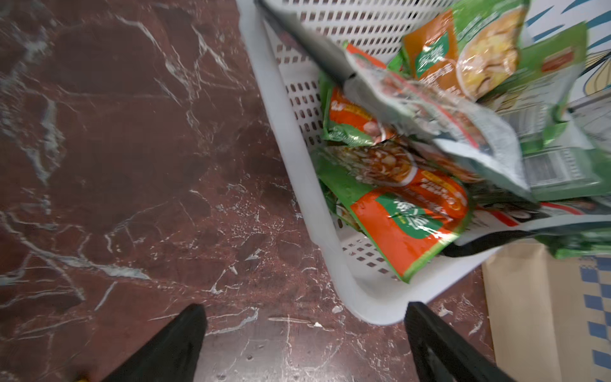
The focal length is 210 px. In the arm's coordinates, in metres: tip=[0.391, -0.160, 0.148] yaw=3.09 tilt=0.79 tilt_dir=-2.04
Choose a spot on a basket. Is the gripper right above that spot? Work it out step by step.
Basket: pixel (372, 23)
Spot straight below the gripper: (256, 276)
Error right in the picture ≈ 0.109 m
Error up in the picture ≈ 0.259 m
Picture right, in the arm's axes = (cos(yaw), sin(yaw)) = (cos(3.09), sin(3.09)) = (-0.999, 0.052)
Picture up, in the arm's axes = (-sin(yaw), cos(yaw)) = (-0.052, -0.999)
Move = error right × picture right + error up × picture up = 0.109 × (-0.999, 0.052) + 0.259 × (-0.052, -0.999) = (-0.122, -0.253) m
Goal = tip + move = (0.391, -0.160) + (-0.122, -0.253) = (0.269, -0.413) m
Distance to move = √((-0.122)² + (-0.253)²) = 0.281 m
Lined up (within 0.02 m)? 0.281 ≥ 0.02, so no
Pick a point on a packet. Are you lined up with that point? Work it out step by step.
Packet: pixel (461, 51)
Spot straight below the gripper: (256, 276)
Error right in the picture ≈ 0.227 m
Error up in the picture ≈ 0.246 m
Picture right, in the arm's axes = (cos(yaw), sin(yaw)) = (cos(3.09), sin(3.09)) = (-0.999, 0.052)
Picture up, in the arm's axes = (-sin(yaw), cos(yaw)) = (-0.052, -0.999)
Move = error right × picture right + error up × picture up = 0.227 × (-0.999, 0.052) + 0.246 × (-0.052, -0.999) = (-0.240, -0.234) m
Goal = tip + move = (0.391, -0.160) + (-0.240, -0.234) = (0.151, -0.394) m
Distance to move = √((-0.240)² + (-0.234)²) = 0.335 m
Lined up (within 0.02 m)? 0.335 ≥ 0.02, so no
